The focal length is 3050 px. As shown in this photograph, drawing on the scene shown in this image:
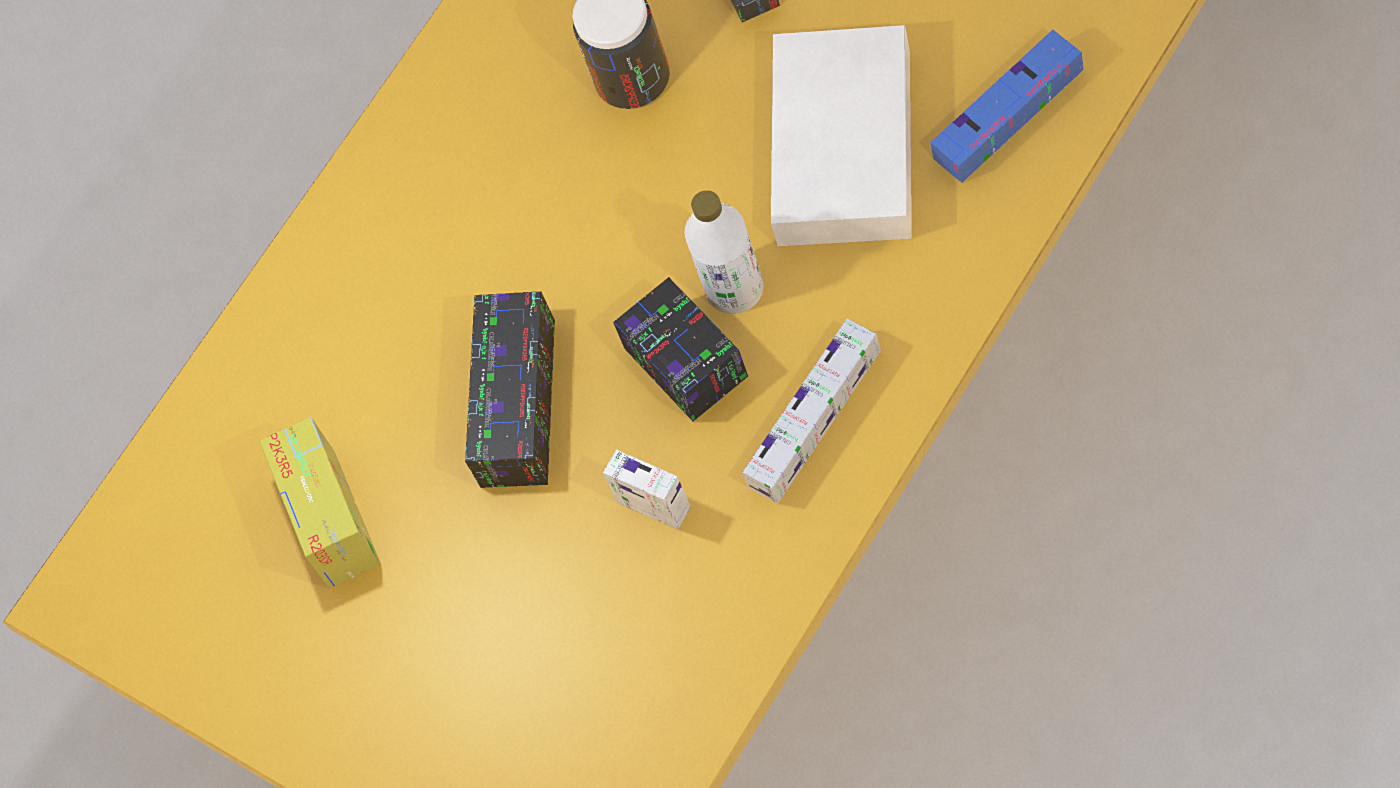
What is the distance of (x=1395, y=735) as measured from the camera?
11.774 ft

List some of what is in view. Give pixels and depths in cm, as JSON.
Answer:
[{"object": "box", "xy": [812, 411], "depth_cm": 315.6}]

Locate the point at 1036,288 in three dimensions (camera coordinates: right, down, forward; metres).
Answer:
(0.432, -0.135, 3.906)

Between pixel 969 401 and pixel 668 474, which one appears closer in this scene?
pixel 668 474

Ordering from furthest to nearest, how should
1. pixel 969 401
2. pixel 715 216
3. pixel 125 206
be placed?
pixel 125 206 > pixel 969 401 > pixel 715 216

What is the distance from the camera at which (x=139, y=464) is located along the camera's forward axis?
10.855 feet

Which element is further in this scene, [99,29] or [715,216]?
[99,29]

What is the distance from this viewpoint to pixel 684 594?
3141 millimetres

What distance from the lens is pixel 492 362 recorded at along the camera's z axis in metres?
3.208

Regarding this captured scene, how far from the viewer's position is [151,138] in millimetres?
4223

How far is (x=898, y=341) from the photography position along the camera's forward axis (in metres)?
3.221

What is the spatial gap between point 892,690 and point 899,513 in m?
0.233

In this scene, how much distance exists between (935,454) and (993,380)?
0.124 metres

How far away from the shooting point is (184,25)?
4.292 metres

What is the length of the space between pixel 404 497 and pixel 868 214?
0.577m

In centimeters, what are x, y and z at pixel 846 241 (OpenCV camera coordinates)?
(15.8, -16.4, 327.8)

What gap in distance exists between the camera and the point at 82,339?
13.473 ft

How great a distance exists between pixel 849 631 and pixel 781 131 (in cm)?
74.8
